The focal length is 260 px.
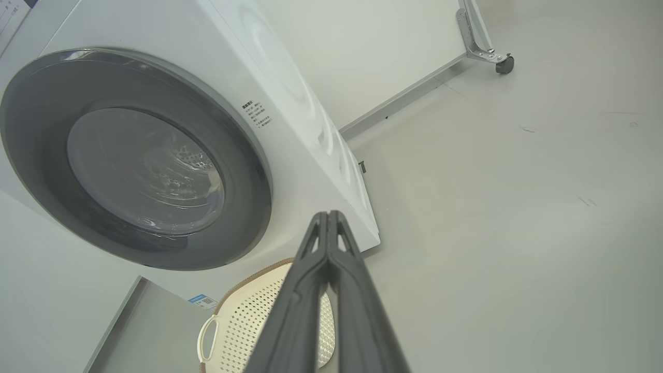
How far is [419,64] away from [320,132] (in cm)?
70.5

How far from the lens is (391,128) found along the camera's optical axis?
1.075 meters

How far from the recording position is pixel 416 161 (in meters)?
0.829

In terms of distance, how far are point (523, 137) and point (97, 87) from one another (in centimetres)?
90.3

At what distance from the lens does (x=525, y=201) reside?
21.13 inches

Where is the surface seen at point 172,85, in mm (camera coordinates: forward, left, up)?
(353, 218, 139)

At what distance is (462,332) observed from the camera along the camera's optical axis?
43.7 cm

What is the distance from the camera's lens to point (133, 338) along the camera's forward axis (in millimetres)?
1092

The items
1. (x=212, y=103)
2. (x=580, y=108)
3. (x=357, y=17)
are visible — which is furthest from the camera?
(x=357, y=17)

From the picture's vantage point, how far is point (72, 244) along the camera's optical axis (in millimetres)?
1170

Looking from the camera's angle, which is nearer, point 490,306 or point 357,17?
point 490,306

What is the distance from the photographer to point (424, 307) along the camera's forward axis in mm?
503

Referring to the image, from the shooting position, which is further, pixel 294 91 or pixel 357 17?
pixel 357 17

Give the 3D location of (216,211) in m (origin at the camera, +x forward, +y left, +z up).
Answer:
(0.525, 0.231, -0.055)

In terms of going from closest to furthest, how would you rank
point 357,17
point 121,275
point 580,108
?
point 580,108, point 357,17, point 121,275

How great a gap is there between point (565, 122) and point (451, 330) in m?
0.585

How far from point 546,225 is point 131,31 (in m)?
0.763

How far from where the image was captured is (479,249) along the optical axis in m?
0.521

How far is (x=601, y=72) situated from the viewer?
2.131 feet

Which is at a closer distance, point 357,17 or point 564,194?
point 564,194

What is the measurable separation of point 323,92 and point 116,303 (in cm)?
142.8

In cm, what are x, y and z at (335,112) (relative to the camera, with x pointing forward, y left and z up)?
(111.7, -3.2, 31.6)

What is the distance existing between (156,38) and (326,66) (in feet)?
2.435
